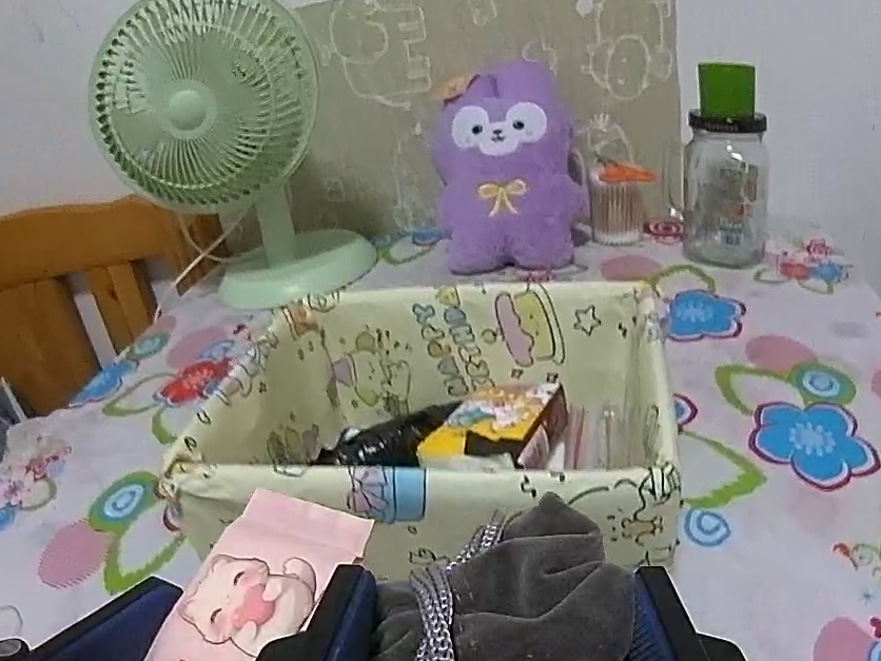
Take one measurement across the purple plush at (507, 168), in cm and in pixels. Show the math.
Actual size ≈ 12.4 cm
Opposite edges: (442, 181), (570, 157)
Apparent size = √((570 - 442)² + (181 - 157)²) = 130 px
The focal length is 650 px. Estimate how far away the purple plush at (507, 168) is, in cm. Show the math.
Depth = focal length · actual size / apparent size = 650 · 12.4 / 130 = 62.0 cm
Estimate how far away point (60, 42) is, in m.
0.603
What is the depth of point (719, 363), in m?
0.435
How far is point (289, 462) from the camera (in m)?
0.322
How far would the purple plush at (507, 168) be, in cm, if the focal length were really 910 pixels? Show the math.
Depth = focal length · actual size / apparent size = 910 · 12.4 / 130 = 86.8 cm
